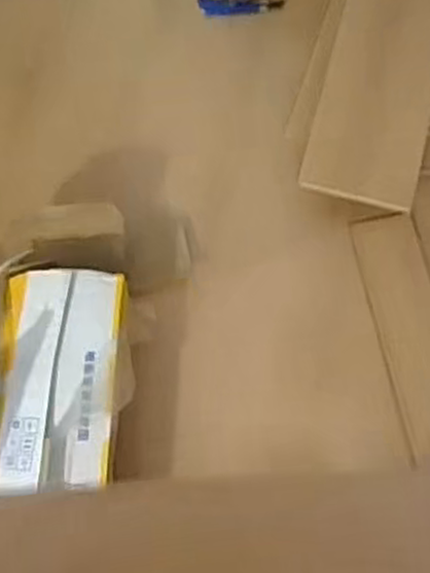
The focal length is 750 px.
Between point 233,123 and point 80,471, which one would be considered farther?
point 233,123

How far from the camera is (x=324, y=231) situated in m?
1.309

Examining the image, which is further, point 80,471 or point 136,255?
point 136,255

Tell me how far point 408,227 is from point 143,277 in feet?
1.555

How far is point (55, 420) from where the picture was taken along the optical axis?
1165 millimetres

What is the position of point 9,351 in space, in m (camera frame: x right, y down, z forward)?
(-0.329, 0.101, 1.217)

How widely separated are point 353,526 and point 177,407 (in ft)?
1.128

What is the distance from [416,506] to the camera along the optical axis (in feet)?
4.060

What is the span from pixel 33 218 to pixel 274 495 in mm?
620

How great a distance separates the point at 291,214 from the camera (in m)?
1.312

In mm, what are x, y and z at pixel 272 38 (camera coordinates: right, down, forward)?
(109, -474, 1390)

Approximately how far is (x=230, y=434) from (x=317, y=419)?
0.149 meters

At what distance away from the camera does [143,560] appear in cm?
121.2

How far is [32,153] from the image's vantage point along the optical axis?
140.4cm

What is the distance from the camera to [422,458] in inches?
49.11

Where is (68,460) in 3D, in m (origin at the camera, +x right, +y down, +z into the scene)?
(-0.220, 0.258, 1.148)

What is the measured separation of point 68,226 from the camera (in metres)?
1.292

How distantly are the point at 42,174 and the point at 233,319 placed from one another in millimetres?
458

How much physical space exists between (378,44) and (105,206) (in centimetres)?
55.9

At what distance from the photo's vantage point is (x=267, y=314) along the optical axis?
1.298 meters
